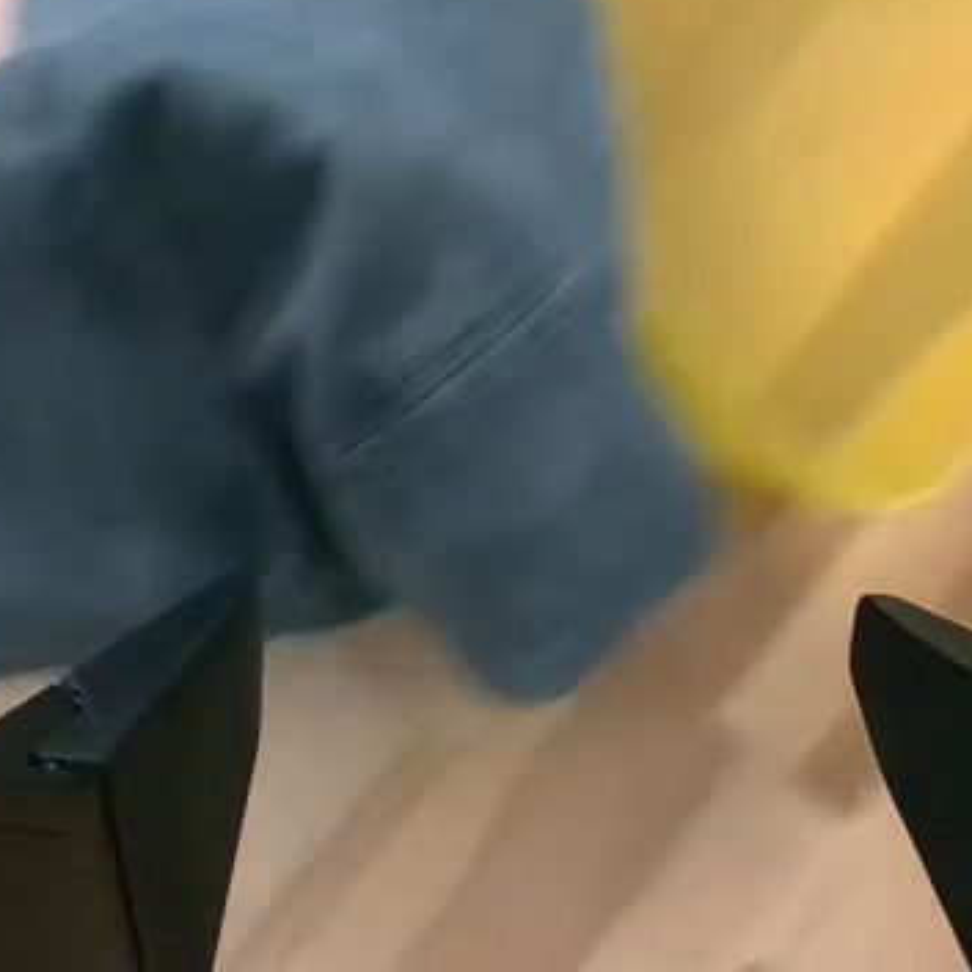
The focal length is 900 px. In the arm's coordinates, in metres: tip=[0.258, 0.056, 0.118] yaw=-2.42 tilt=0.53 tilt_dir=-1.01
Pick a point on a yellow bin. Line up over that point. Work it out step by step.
Yellow bin: pixel (948, 155)
Going straight down, the gripper lands at: (541, 640)
Gap right in the image ≈ 0.113 m
Gap up in the image ≈ 0.130 m
Image right, in the arm's axes = (cos(yaw), sin(yaw)) = (cos(-2.42), sin(-2.42)) = (-0.751, -0.661)
Image up, in the arm's axes = (-sin(yaw), cos(yaw)) = (0.661, -0.751)
Move = gap right · image right + gap up · image up = 0.113 · (-0.751, -0.661) + 0.130 · (0.661, -0.751) = (0.001, -0.172) m
Goal = tip + move = (0.258, 0.056) + (0.001, -0.172) = (0.259, -0.116) m
Length of the move = √(0.001² + (-0.172)²) = 0.172 m
Already lined up (within 0.02 m)? 0.172 ≥ 0.02, so no
